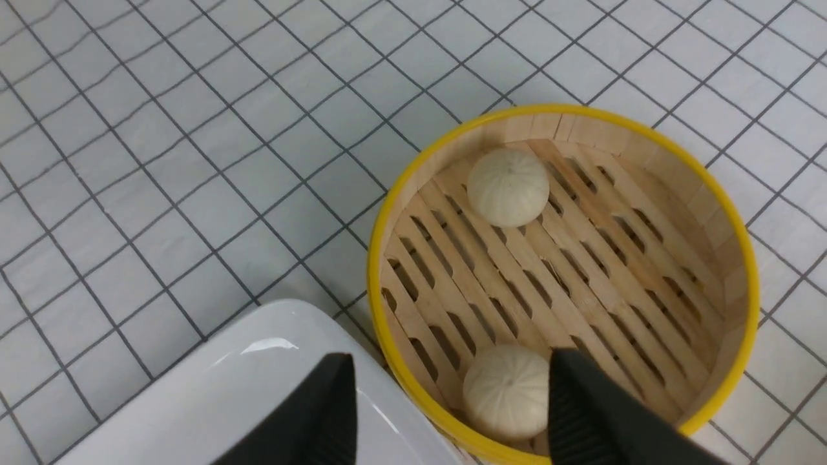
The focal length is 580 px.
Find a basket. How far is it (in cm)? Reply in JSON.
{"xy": [618, 279], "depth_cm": 36.9}
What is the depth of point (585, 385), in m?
0.097
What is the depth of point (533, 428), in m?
0.312
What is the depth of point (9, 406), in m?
0.387
